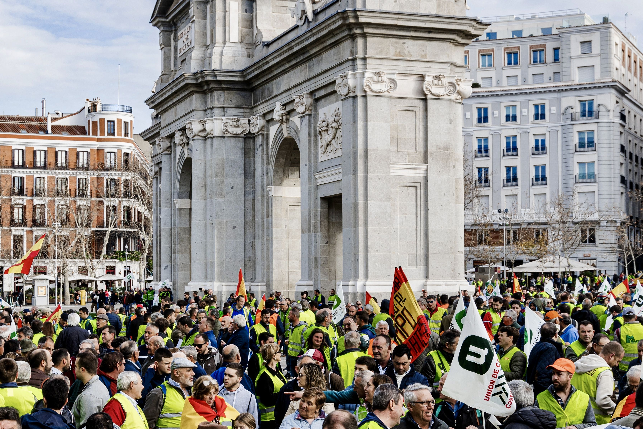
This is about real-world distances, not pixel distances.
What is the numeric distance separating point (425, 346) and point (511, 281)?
25.4 meters

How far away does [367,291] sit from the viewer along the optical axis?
87.7ft

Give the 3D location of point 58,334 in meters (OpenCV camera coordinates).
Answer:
(-4.45, 2.03, 15.91)

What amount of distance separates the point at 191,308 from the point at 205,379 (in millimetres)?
14015

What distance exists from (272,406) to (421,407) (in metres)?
3.94

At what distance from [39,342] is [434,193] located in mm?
17673

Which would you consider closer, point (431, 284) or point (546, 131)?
point (431, 284)

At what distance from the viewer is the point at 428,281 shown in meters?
28.3

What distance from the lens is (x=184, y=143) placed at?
3973 centimetres

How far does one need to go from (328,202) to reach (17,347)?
66.1ft

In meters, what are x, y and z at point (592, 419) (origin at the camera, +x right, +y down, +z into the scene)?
(2.38, 1.81, 8.53)

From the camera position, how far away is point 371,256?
1106 inches

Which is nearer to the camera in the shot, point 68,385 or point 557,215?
point 68,385

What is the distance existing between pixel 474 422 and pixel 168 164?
1370 inches

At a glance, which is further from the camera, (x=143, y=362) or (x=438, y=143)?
(x=438, y=143)

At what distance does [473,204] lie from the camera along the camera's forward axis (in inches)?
3179

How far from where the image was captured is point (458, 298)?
42.1ft

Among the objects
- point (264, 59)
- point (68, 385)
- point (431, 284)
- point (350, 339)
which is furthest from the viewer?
point (264, 59)

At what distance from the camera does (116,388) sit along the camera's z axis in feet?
29.1

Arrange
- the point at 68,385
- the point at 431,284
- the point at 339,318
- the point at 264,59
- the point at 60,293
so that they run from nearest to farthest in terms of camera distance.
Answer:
the point at 68,385 < the point at 339,318 < the point at 431,284 < the point at 264,59 < the point at 60,293

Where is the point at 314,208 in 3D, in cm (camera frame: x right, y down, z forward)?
(-22, -18, 3150)

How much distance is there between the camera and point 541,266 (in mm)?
59317

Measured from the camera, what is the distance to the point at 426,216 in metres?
28.9
